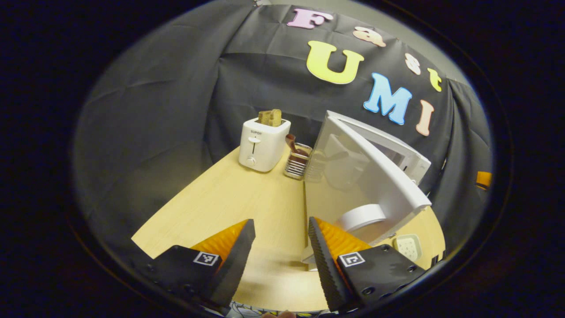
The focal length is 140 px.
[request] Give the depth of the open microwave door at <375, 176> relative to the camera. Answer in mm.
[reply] 128 millimeters
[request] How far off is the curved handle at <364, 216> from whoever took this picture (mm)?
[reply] 100 millimeters
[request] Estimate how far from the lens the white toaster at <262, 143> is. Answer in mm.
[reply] 425 millimeters
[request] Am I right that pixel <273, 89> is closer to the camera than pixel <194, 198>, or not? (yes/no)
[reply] no
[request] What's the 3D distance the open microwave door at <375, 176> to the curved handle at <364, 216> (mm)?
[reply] 54 millimeters
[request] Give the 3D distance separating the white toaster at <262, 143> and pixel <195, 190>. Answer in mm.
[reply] 252 millimeters
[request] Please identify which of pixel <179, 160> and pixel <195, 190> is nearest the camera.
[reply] pixel <195, 190>
